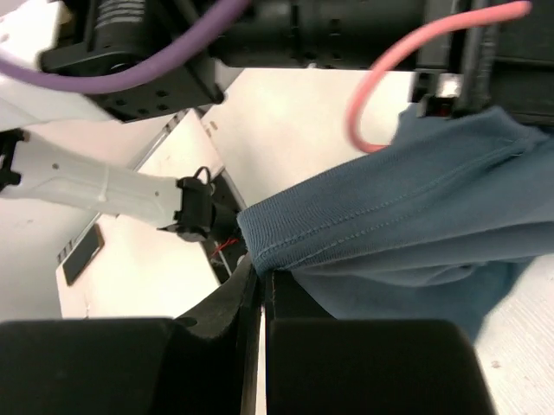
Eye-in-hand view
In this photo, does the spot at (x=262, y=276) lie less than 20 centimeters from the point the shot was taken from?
yep
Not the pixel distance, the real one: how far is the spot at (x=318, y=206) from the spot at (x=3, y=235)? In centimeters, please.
Roughly 98.2 centimeters.
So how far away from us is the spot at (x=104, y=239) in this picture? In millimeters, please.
It's 835 millimeters away.
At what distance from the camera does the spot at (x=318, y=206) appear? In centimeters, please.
I'd estimate 12.6 centimeters.
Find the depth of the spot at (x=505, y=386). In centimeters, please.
It's 34.4 centimeters away.
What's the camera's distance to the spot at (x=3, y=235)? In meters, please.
That's 0.825 meters.
